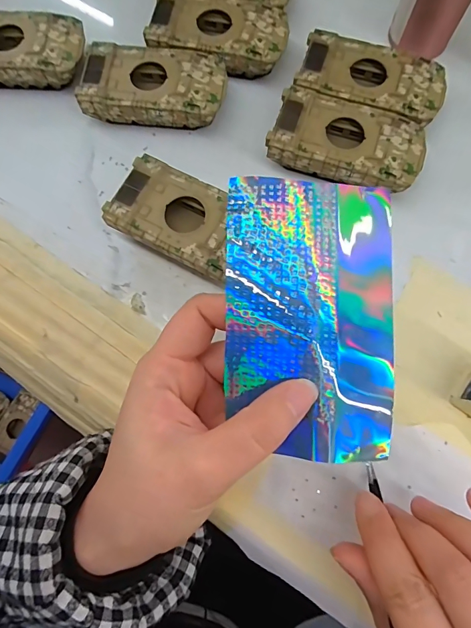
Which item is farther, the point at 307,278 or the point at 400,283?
the point at 400,283

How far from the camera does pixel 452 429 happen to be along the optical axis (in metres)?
0.216

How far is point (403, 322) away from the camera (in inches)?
9.12

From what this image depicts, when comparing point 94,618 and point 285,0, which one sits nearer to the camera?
point 94,618

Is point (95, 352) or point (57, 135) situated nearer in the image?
point (95, 352)

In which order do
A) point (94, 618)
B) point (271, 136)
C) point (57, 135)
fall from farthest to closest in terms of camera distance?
point (57, 135), point (271, 136), point (94, 618)

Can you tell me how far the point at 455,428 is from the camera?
0.709 feet

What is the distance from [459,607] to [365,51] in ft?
1.023

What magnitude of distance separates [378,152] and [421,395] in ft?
0.496

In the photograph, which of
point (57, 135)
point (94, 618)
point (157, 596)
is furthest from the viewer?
point (57, 135)

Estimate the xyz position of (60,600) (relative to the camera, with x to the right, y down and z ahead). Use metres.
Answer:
(-0.072, 0.117, 0.154)

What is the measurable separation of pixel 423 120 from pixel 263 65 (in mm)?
114

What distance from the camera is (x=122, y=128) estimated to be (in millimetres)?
271

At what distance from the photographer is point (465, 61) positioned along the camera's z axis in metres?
0.282

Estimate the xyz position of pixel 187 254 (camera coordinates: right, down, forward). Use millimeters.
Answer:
(-28, -35, 221)

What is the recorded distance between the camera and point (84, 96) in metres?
0.248

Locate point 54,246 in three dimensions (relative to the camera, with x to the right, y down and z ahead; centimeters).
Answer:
(-12.0, -4.5, 24.8)

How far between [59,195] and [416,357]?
0.256 m

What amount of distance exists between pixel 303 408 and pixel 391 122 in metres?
0.198

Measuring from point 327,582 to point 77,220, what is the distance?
0.263m

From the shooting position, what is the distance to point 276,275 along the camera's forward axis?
6.46 inches

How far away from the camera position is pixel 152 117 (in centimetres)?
25.5

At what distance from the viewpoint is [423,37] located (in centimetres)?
27.2
